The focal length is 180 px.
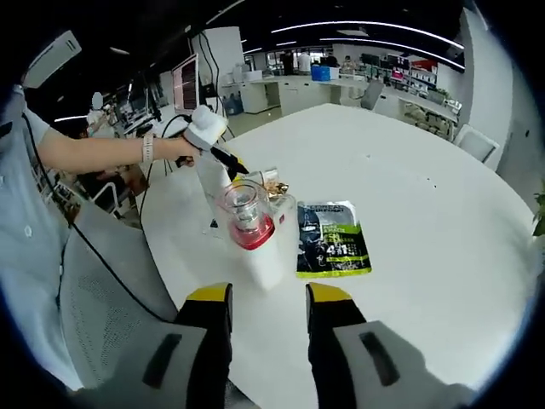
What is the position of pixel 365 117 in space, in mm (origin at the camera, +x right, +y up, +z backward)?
(481, 442, -739)

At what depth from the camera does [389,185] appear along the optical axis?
360mm

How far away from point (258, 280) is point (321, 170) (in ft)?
1.038

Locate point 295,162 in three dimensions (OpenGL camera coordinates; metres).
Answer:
(0.069, 0.114, -0.476)

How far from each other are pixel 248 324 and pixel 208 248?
0.515 ft

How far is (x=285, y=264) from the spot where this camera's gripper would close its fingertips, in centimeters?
14.4

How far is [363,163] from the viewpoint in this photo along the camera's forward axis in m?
0.437

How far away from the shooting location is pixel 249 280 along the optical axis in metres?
0.254

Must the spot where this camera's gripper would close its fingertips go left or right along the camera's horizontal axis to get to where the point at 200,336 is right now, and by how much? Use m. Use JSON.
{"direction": "left", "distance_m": 0.039}

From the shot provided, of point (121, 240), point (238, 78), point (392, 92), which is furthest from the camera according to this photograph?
point (238, 78)

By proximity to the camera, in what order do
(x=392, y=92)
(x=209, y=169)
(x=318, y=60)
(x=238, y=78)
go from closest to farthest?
(x=209, y=169) → (x=392, y=92) → (x=238, y=78) → (x=318, y=60)

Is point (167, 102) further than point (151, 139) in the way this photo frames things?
Yes

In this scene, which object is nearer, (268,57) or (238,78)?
(238,78)

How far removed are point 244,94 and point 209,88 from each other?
3.470 feet

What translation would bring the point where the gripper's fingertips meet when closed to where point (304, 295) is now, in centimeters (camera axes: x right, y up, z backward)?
(3.6, -7.2, -9.8)

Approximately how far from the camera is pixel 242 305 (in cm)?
22.5

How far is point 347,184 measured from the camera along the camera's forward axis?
381mm

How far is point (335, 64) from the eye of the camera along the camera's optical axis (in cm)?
375.4

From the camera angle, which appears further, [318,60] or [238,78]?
[318,60]

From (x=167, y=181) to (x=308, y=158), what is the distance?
0.446 meters

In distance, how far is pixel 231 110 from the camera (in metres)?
3.464

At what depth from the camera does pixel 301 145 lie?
550 mm

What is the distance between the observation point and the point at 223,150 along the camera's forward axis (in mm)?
395

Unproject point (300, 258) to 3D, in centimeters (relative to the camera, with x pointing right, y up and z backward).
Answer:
(4.6, -8.4, -26.7)

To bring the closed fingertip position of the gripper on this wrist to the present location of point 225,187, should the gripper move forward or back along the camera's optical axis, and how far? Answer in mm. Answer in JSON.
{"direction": "forward", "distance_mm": 26}

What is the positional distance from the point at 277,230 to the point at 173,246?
0.696 feet

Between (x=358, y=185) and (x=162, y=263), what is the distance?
451 mm
